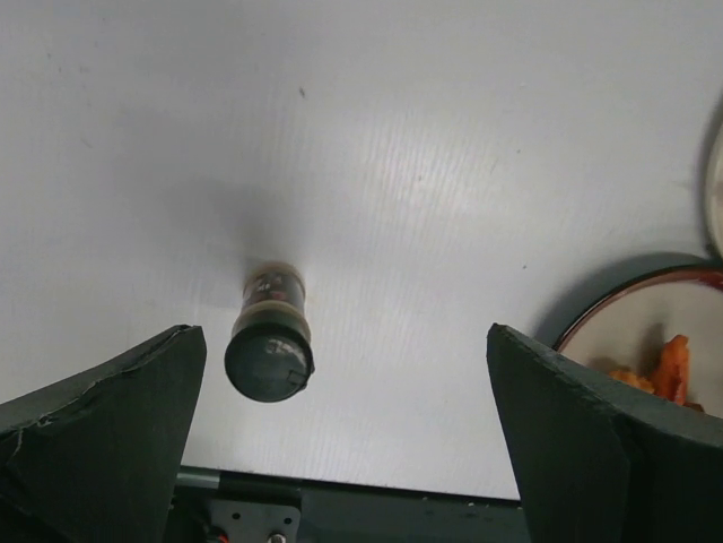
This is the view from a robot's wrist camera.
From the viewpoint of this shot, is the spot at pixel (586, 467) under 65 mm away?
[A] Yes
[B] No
[B]
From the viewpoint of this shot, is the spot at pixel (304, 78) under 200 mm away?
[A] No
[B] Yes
[A]
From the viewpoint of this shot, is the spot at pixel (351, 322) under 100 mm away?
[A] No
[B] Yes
[A]
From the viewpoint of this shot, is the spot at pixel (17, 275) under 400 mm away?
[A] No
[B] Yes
[B]
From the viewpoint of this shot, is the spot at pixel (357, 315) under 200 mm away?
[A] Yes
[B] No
[B]
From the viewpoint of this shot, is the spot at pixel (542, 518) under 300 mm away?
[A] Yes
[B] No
[A]
